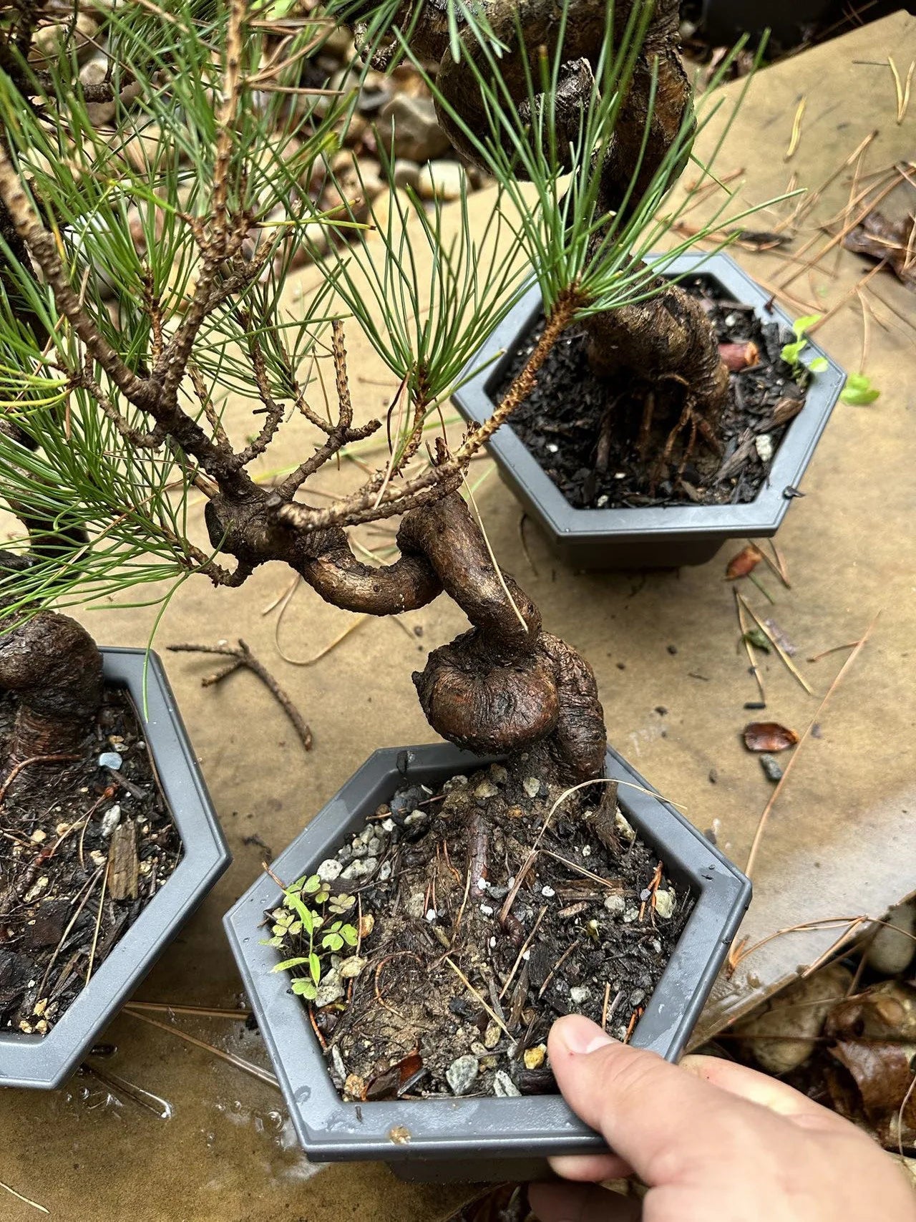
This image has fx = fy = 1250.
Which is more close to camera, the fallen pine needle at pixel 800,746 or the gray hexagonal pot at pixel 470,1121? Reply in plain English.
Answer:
In this photo, of the fallen pine needle at pixel 800,746 and the gray hexagonal pot at pixel 470,1121, the one closer to the camera is the gray hexagonal pot.
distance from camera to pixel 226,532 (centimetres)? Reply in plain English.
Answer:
The z-distance from the camera to pixel 226,532 is 32.9cm.
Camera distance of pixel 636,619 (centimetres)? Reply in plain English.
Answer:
Pixel 636,619 is at a depth of 51.4cm.
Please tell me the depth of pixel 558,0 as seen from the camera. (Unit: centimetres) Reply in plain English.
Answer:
The camera is separated from pixel 558,0 by 31.4cm.
